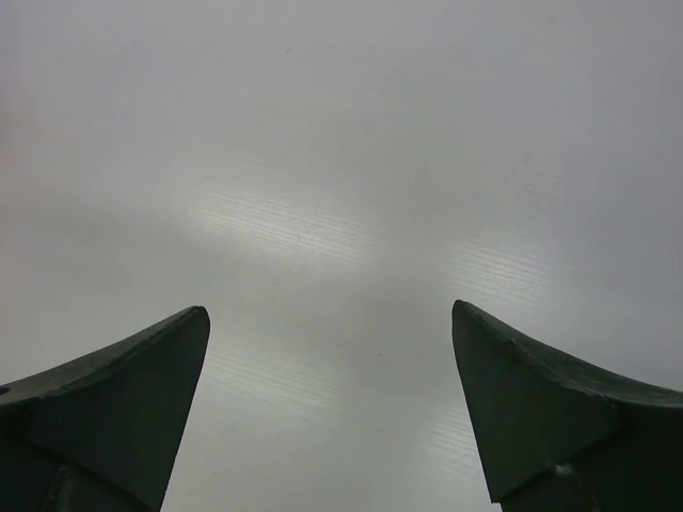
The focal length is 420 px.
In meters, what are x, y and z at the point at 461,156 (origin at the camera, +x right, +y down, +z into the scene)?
(0.103, -0.090, 0.368)

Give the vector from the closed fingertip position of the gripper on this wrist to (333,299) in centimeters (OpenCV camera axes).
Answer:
(-0.4, 1.7, 23.7)

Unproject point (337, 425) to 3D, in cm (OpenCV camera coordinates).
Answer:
(-0.5, 14.9, 37.8)

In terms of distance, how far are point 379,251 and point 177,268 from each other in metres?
0.207

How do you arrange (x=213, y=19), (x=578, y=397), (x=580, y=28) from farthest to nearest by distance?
1. (x=213, y=19)
2. (x=580, y=28)
3. (x=578, y=397)

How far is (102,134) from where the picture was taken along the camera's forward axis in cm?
46.1

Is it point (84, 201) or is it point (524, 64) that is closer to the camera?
point (524, 64)

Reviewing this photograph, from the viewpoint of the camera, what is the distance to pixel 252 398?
39.9cm

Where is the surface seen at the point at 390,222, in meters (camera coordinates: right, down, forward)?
(0.042, -0.033, 0.379)

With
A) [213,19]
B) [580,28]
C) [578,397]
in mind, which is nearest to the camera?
[578,397]

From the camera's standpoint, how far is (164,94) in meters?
0.445

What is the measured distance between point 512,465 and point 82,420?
0.302ft

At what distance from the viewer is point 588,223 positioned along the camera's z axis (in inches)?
13.42

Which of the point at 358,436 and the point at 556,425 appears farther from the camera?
the point at 358,436

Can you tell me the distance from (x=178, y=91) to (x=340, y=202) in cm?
21.8

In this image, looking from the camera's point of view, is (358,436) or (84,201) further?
(84,201)

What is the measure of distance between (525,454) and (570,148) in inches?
12.86

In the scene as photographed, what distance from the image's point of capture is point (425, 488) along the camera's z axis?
35.9cm

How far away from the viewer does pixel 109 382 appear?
87 mm

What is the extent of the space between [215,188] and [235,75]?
11.8 centimetres

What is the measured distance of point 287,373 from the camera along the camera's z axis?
392 mm

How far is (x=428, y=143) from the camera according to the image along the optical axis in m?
0.376

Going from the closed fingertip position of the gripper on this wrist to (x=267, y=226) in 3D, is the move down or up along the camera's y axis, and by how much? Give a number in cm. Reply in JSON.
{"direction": "up", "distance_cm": 5.0}

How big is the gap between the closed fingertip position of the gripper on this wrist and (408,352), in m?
0.236

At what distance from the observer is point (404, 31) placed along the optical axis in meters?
0.388

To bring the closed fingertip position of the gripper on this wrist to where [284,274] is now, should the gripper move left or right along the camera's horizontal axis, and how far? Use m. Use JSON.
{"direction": "left", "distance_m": 0.051}

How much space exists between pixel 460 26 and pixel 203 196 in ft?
0.956
